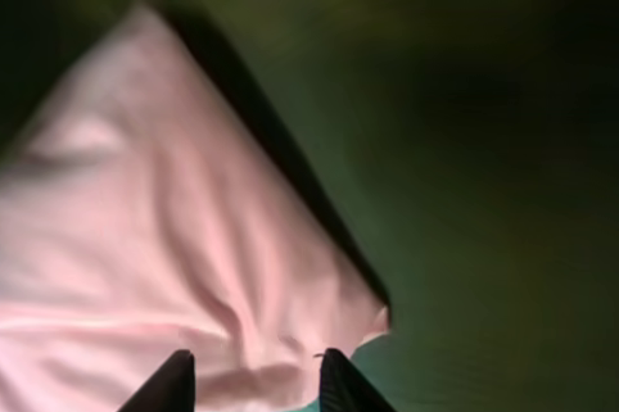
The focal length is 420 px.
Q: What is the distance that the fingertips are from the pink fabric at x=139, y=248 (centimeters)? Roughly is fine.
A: 9cm
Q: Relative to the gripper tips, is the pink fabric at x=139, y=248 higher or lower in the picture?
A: higher
